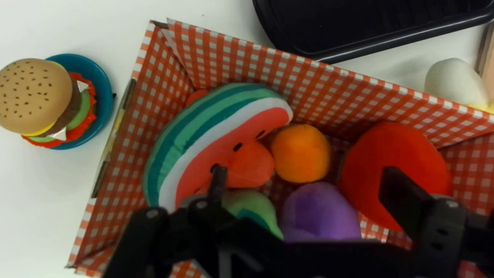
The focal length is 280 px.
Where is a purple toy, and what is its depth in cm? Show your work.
Location: (320, 212)
Opposite edges: (281, 212), (356, 210)
Span in pixels = √((356 − 281)² + (212 − 210)²) = 75 px
Physical span ≈ 5.8 cm
Depth = focal length × physical span ÷ span in pixels = 280 × 5.8 ÷ 75 = 21.7 cm
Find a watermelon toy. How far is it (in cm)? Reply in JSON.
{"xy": [177, 143], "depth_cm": 17.9}
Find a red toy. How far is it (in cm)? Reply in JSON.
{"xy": [393, 154], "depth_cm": 19.8}
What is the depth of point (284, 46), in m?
0.273
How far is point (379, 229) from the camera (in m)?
0.273
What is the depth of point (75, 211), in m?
0.277
